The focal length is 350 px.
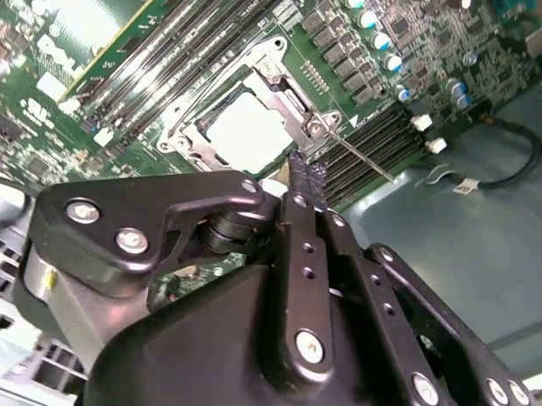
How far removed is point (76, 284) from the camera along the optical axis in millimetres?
67

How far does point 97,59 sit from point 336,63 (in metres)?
0.124

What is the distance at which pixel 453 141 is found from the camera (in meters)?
0.227

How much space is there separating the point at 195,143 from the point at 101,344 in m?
0.167

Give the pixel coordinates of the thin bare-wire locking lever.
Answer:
(360,156)

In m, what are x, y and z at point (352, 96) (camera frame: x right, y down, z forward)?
(0.049, -0.064, 0.208)

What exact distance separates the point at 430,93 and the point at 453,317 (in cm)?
15.5

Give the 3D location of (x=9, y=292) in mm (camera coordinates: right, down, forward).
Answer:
(-189, 65, 247)

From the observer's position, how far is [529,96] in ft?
0.678

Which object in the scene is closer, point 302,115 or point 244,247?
point 244,247

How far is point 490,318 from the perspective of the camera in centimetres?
14.6

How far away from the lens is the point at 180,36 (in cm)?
18.4

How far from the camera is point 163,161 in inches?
8.95

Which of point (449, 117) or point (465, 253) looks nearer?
point (465, 253)

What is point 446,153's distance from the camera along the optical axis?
0.739 feet

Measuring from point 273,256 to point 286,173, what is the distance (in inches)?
2.46

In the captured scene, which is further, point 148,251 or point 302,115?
point 302,115

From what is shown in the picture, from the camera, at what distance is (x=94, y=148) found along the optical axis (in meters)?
0.220
